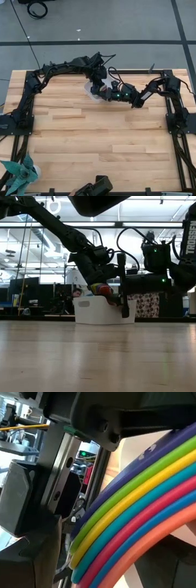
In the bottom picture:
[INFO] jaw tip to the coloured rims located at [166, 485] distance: 5.2 cm
